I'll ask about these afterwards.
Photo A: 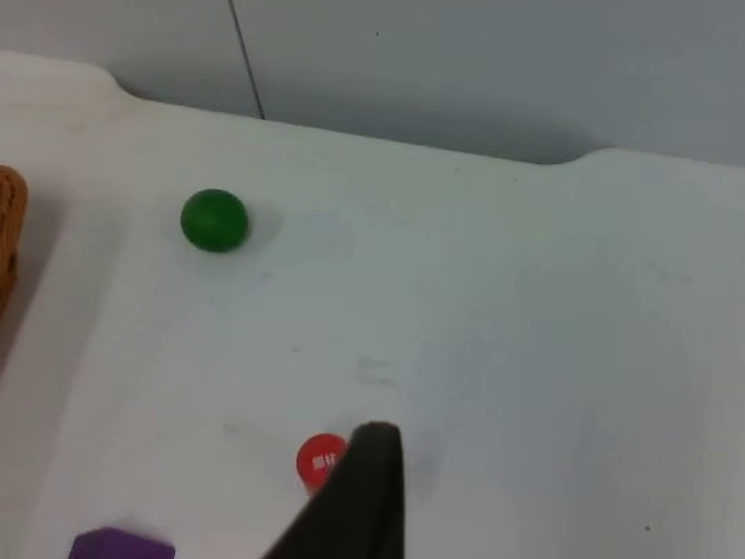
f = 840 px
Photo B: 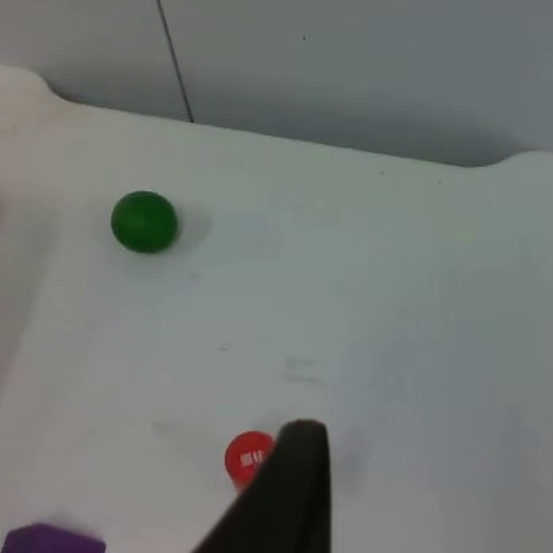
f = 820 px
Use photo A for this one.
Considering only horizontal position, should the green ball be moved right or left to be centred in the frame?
right
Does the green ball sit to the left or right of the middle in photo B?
left
